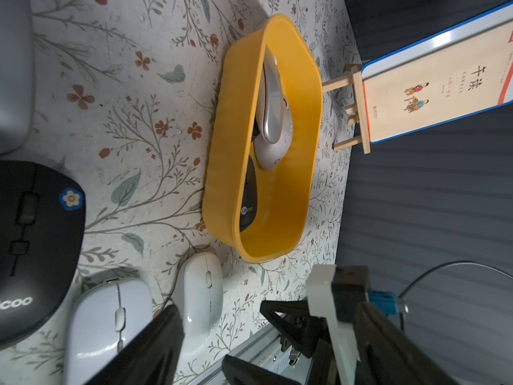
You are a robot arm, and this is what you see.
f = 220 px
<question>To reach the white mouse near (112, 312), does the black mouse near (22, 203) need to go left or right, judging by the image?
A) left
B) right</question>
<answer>B</answer>
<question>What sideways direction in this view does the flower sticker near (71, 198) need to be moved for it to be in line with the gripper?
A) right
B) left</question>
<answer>A</answer>
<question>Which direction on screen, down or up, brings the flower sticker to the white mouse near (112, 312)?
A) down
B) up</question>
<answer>A</answer>
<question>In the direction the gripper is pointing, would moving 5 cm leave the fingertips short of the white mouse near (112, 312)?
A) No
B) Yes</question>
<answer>A</answer>
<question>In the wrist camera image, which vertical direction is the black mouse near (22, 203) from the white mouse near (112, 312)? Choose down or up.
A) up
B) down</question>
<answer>A</answer>
